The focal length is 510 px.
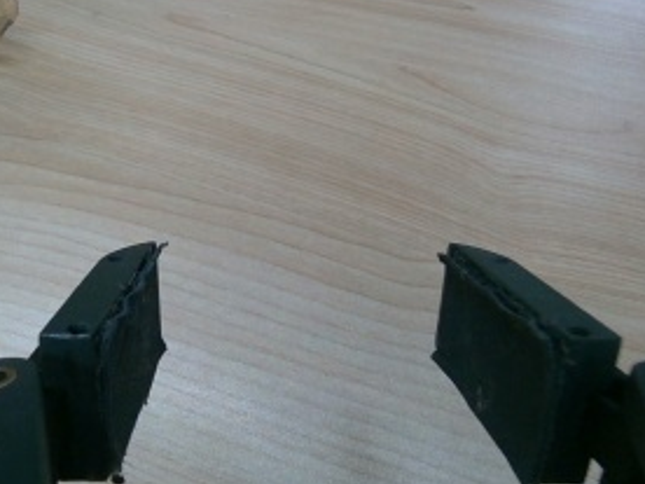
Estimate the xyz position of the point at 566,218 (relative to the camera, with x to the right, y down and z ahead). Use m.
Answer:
(0.088, -0.008, 0.198)

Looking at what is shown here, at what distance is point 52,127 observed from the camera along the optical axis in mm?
199

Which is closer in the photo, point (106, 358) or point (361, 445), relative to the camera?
point (106, 358)

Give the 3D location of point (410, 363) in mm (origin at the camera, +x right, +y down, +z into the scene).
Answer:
(26, 38, 162)

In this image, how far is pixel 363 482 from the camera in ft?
0.46

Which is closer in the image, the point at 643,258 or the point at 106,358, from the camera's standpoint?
the point at 106,358

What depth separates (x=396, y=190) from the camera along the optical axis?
198 millimetres

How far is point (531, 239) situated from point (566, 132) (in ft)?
0.20

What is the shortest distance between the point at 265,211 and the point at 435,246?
6.2 cm

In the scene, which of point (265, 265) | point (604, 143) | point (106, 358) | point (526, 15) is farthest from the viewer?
point (526, 15)

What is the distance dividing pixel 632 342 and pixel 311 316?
0.10m

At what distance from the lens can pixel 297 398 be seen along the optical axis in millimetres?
152

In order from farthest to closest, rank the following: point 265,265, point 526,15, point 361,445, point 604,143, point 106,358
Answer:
point 526,15, point 604,143, point 265,265, point 361,445, point 106,358

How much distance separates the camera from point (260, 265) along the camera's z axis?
0.572 ft

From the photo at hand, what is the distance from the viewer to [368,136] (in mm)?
211

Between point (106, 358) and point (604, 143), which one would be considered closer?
point (106, 358)

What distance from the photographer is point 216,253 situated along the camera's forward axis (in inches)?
6.89

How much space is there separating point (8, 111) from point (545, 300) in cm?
21.5

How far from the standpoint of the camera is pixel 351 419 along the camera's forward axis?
0.15 m

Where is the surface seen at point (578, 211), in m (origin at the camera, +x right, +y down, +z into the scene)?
(0.093, -0.011, 0.201)

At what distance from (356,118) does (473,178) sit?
5.3 centimetres

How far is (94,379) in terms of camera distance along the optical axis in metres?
0.07

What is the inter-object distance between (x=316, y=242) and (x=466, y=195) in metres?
0.06
